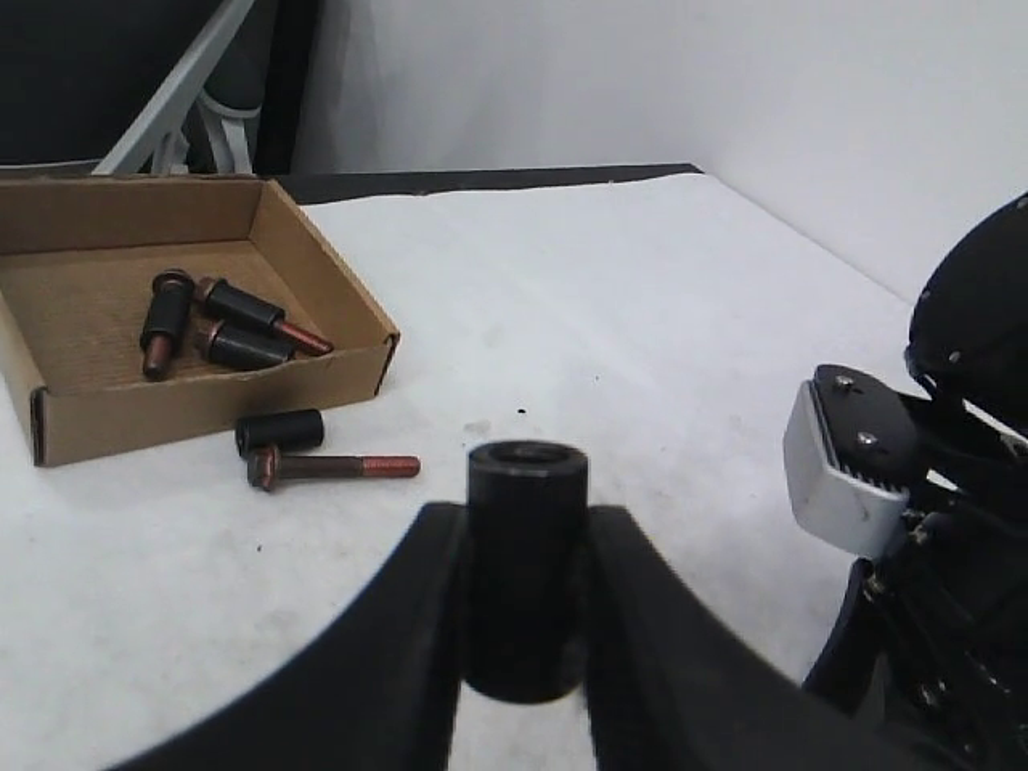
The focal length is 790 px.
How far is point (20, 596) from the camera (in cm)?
26.8
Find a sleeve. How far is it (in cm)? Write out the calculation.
Position in the image: (527, 482)
Opposite edges: (520, 703), (529, 441)
Size in the image = sqrt((529 - 520)^2 + (703 - 441)^2) = 262 px
Real size ≈ 3.6 cm
Distance from the camera = focal length * real size / size in the image = 790 * 3.6 / 262 = 10.9 cm
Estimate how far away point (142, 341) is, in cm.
36.9
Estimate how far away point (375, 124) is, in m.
1.315
